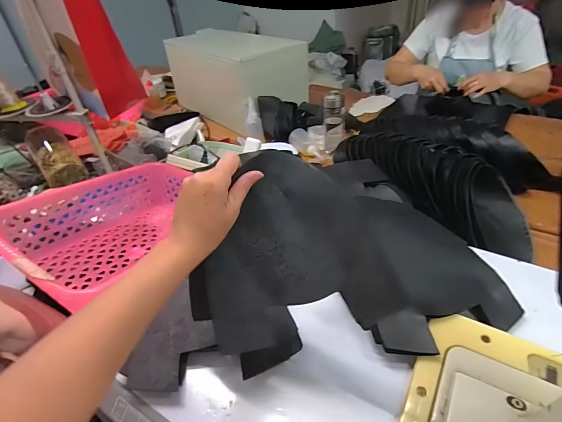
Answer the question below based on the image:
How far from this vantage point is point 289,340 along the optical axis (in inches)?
18.71

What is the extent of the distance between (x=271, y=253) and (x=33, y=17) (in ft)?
2.713

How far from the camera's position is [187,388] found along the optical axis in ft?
1.462

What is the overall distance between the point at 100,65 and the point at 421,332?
35.05 inches

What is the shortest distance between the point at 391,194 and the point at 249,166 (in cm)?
37.4

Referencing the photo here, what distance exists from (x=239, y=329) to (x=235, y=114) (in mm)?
1048

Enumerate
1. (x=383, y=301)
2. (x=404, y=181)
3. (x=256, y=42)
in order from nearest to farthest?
(x=383, y=301) → (x=404, y=181) → (x=256, y=42)

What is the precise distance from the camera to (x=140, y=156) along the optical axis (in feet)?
3.459

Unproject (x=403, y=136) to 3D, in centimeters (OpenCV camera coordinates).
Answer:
(30.8, -18.7, 83.7)

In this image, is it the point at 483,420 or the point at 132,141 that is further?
the point at 132,141

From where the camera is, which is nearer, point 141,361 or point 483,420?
point 483,420

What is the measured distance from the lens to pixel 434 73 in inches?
46.79

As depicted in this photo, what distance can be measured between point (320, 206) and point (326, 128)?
2.332 feet

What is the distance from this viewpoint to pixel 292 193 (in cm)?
37.3

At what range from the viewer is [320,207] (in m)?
0.364

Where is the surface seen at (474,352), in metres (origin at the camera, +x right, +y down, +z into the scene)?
(0.249, 0.183, 0.430)

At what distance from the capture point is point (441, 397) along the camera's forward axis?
400mm

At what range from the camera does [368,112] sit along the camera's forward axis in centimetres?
137.8

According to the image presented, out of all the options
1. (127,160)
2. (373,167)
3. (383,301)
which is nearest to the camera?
(383,301)

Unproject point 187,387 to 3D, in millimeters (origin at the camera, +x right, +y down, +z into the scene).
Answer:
(-126, 236, 446)

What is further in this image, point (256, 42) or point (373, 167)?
point (256, 42)

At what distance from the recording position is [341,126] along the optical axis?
1.016 meters

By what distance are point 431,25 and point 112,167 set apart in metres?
1.322
